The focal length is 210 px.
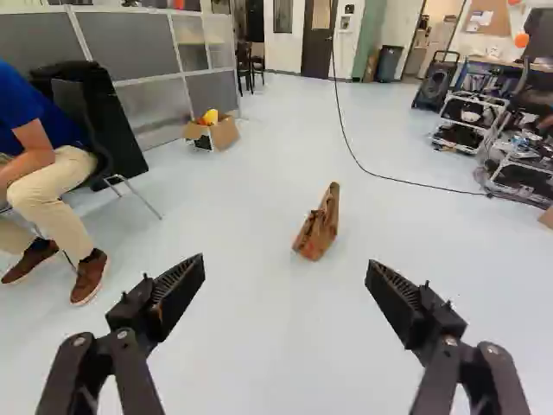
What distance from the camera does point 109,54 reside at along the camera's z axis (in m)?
1.74

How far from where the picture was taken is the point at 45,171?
0.78m

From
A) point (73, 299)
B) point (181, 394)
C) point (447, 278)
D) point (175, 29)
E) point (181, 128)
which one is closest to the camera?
point (181, 394)

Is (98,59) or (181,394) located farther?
(98,59)

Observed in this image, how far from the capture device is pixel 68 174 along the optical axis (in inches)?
33.84

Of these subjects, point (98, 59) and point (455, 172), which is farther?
point (455, 172)

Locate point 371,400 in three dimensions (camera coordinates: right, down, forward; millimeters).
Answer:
(326, 687, 747)

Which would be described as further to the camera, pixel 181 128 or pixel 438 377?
pixel 181 128

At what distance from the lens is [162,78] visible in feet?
7.15

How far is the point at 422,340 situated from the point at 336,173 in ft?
6.67

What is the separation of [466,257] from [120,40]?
10.416ft

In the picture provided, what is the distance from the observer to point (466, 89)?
138.50 inches

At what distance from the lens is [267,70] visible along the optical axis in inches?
295.37

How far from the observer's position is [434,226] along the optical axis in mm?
1484

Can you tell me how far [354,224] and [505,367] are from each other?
1.45 m

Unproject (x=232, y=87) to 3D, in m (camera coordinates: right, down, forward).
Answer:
(-0.729, -1.815, 2.939)

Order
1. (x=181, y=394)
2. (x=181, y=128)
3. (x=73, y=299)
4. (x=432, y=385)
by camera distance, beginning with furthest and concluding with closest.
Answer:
(x=181, y=128)
(x=73, y=299)
(x=181, y=394)
(x=432, y=385)

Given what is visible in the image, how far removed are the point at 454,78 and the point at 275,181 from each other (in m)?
4.19

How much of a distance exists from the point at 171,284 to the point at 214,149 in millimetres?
2389

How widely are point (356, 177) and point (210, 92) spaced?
2.19 metres

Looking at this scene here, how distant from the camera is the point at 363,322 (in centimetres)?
96.3

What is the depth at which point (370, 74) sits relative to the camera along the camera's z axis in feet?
21.11

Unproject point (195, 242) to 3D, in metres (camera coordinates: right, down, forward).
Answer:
(-0.568, 0.175, 1.328)
